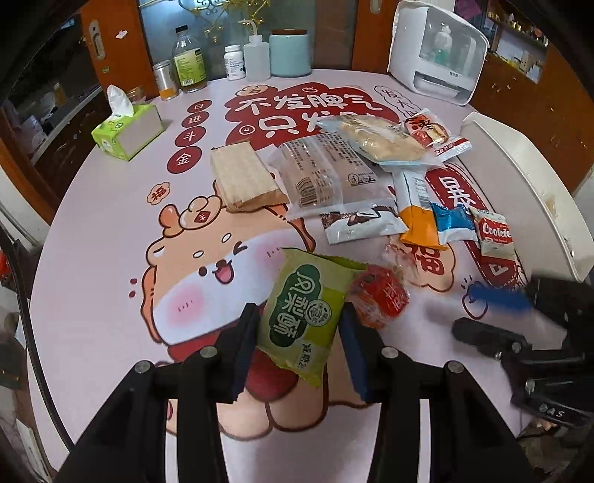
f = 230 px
Checking: how far is the brown wafer pack at (x=244, y=178) from my camera right now? Don't use digits.

twenty-four centimetres

Camera-to-tissue box at (x=126, y=130) range? Don't use digits.

twenty-six centimetres

What depth would a depth sensor at the camera report for the red wrapped sweet at (x=378, y=297)? Don't use digits.

fifteen centimetres

how far away is the point at (x=361, y=80) from the camera in this shot
Don't use digits.

forty-six centimetres

How far does the green snack packet at (x=304, y=319) lie from the point of view of this shot? Don't use digits.

eleven centimetres

the point at (x=357, y=441) further than 8 centimetres from cam
Reply YES or NO.

YES

Guess how far the point at (x=443, y=220) is from the lens. Don't use digits.

twenty centimetres

Compare the depth of the point at (x=310, y=307) and the point at (x=149, y=287). Which is farther?

the point at (x=149, y=287)

